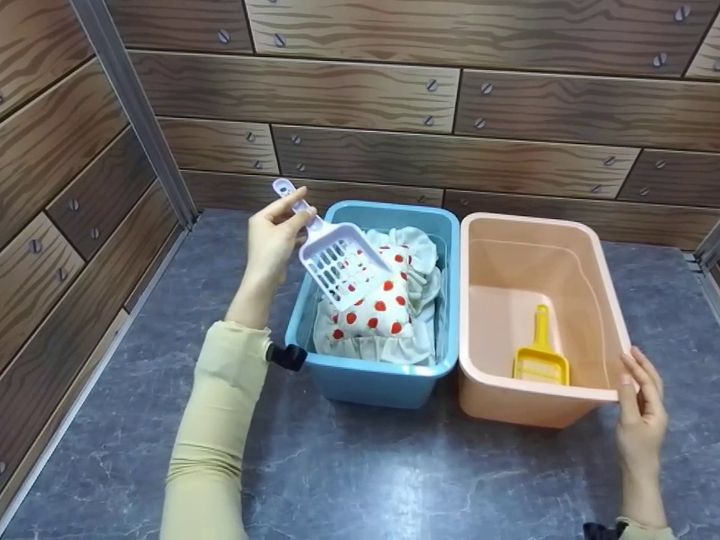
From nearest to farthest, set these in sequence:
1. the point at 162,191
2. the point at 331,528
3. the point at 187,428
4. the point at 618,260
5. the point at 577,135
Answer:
1. the point at 187,428
2. the point at 331,528
3. the point at 577,135
4. the point at 618,260
5. the point at 162,191

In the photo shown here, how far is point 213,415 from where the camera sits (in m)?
0.441

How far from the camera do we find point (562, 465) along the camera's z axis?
23.14 inches

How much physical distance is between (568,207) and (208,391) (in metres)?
0.767

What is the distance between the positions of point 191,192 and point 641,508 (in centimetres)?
98.6

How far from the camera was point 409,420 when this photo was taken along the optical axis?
64.2cm

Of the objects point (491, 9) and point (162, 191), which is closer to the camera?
point (491, 9)

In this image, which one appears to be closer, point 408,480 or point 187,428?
point 187,428

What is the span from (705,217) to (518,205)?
0.393 meters

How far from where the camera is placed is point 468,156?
2.568 feet

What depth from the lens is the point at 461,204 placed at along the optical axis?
87.3 cm

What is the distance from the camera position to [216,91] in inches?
30.27

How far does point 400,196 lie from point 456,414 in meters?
0.460

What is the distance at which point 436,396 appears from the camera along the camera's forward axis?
2.200ft

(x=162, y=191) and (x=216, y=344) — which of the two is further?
(x=162, y=191)

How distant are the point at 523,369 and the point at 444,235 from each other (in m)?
0.267

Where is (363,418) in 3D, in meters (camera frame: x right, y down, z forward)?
(0.007, 0.235, 0.650)

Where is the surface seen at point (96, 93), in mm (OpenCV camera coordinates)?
(-445, -301, 724)

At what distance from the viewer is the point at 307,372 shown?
69.9cm

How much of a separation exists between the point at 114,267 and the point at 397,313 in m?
0.561

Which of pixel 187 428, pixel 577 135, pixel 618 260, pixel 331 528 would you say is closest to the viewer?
pixel 187 428

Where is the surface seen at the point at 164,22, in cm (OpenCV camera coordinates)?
(-32.0, -40.8, 69.1)

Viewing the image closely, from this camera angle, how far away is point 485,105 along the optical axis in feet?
2.304
